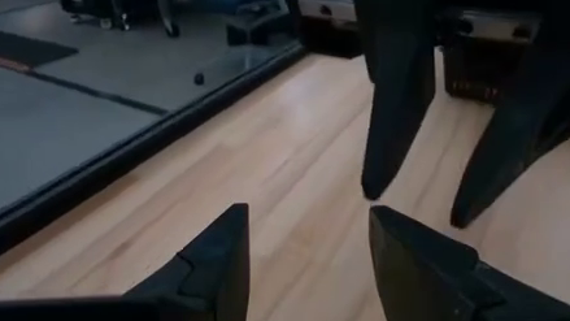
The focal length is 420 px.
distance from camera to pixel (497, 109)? approx. 11.9 centimeters
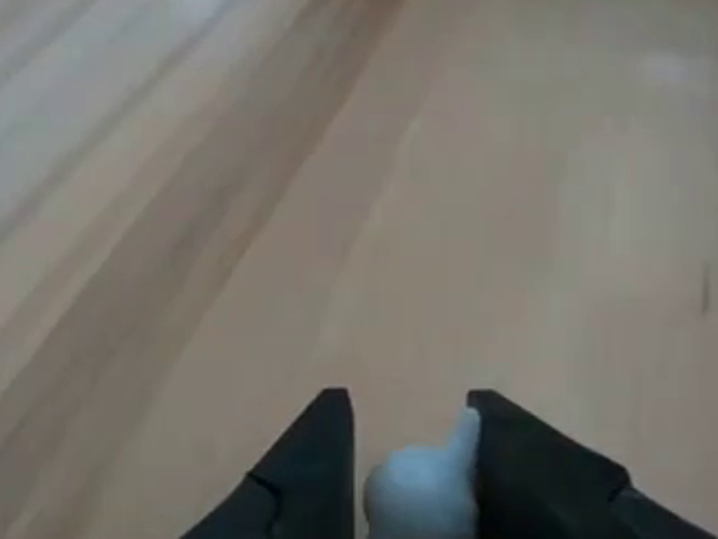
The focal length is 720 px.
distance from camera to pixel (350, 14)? approx. 20.6 centimeters
